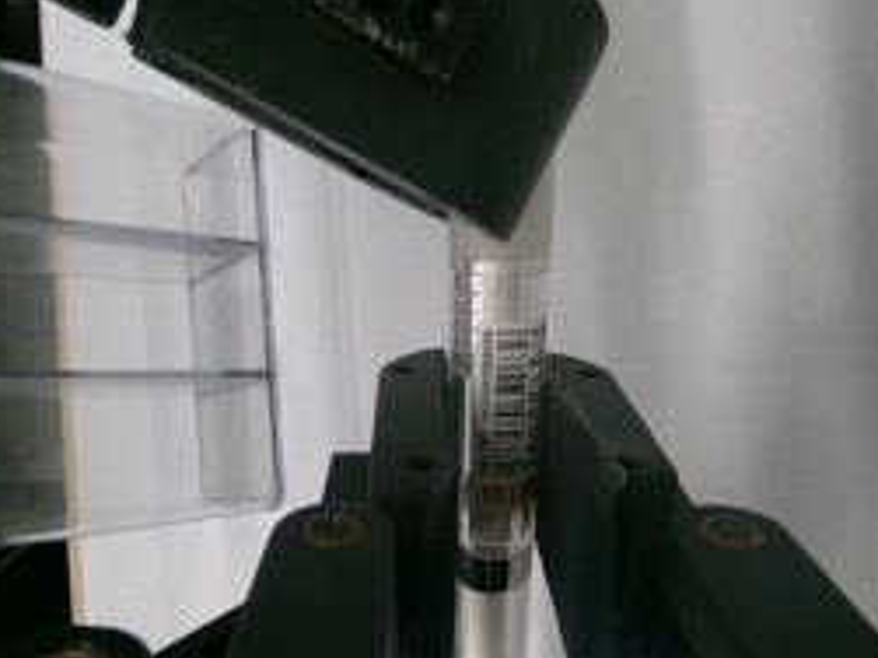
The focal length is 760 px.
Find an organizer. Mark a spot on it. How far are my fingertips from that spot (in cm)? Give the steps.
Where the fingertips would meet: pixel (509, 423), depth ≈ 11.2 cm
Organizer: pixel (61, 225), depth ≈ 20.3 cm
Ahead = object depth - fingertip depth = 20.3 - 11.2 = 9.1 cm
Right of the fingertips ≈ -11.2 cm
Down from the fingertips ≈ -5.2 cm
Straight-line distance = √(ahead² + right² + down²) = √(9.1² + (-11.2)² + (-5.2)²) = 15.3 cm
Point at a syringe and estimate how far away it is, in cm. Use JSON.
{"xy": [498, 267], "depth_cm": 8.1}
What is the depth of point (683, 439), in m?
0.14
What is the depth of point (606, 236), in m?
0.15
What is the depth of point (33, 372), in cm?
19.7
